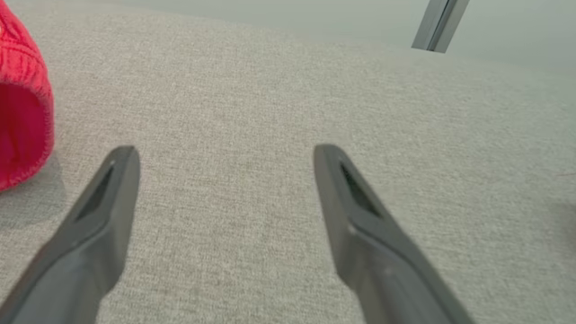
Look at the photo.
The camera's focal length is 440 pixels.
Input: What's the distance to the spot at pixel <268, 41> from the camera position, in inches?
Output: Roughly 16.7 in from the viewpoint.
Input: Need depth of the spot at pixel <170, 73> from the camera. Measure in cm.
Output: About 33.5 cm from the camera.
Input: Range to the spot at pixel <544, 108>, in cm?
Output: Around 40.1 cm.
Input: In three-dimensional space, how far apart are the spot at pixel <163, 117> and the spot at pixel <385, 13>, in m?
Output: It comes to 0.559 m.
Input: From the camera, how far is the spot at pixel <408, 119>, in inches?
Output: Around 13.3 in.
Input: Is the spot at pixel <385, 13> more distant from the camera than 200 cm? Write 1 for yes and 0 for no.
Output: 0
